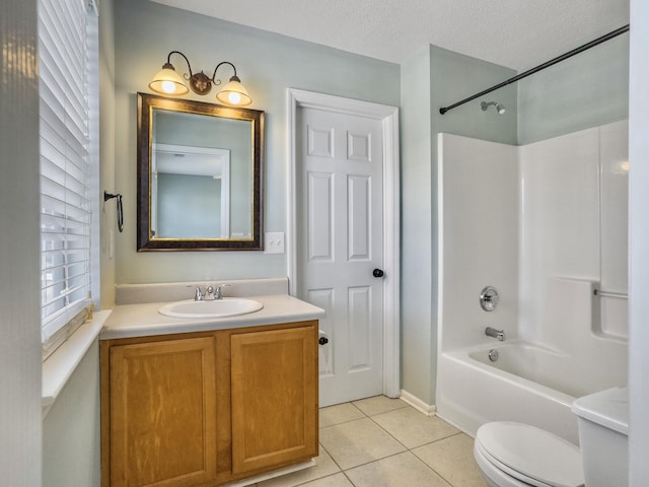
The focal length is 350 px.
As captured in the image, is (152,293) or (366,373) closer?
(152,293)

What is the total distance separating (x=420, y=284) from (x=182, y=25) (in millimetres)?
2172

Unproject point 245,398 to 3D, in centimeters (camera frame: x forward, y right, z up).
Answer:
(160, -36, -70)

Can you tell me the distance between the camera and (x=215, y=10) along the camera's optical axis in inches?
79.5

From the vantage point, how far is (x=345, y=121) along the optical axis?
2527mm

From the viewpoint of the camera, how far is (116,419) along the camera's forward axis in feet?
4.58

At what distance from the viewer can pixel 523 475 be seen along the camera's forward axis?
3.95 feet

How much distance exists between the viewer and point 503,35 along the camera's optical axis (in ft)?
7.36

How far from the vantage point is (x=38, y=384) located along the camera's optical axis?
498 millimetres

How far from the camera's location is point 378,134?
8.67ft

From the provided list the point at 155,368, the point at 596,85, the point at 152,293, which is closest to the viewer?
the point at 155,368

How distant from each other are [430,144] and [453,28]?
695 mm

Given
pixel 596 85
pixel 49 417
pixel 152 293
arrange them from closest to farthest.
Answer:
pixel 49 417, pixel 152 293, pixel 596 85

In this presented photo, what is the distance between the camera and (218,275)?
211 cm

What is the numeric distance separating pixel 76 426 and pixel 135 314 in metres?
0.65

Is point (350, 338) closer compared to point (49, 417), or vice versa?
point (49, 417)

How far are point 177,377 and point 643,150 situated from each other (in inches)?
65.6

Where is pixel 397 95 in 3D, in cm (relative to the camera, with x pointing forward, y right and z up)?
(264, 54, 111)

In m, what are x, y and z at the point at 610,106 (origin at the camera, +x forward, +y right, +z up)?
(2.22, 1.81, 0.87)

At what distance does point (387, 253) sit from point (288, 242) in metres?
0.78

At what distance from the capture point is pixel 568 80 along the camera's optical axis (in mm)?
2461

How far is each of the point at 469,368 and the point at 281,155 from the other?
1.77 meters

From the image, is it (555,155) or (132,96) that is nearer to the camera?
(132,96)
